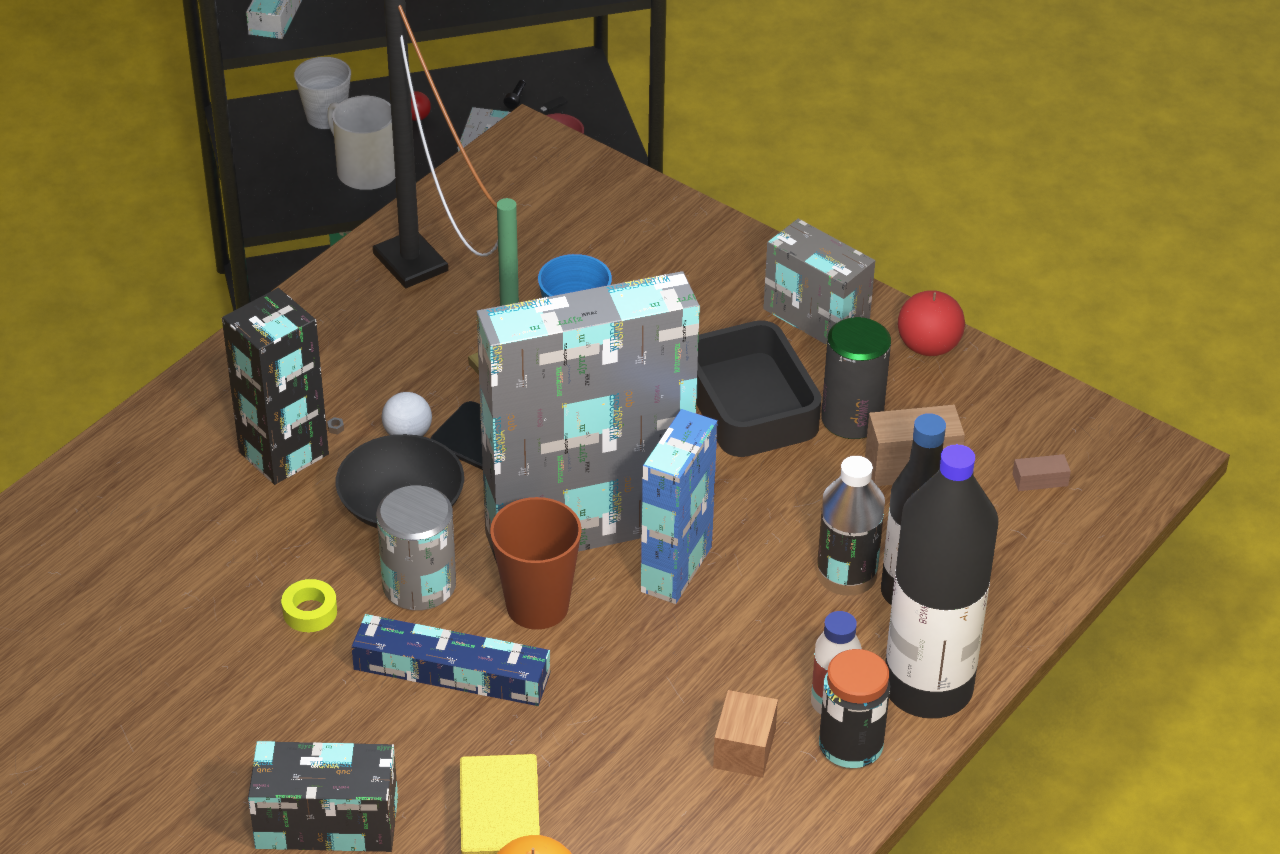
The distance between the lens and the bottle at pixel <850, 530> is 8.8 ft.
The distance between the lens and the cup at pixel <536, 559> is 8.9 ft.
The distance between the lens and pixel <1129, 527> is 9.2 ft.
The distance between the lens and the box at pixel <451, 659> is 8.6 ft.
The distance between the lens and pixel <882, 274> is 13.9 ft.
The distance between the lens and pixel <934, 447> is 8.5 ft.
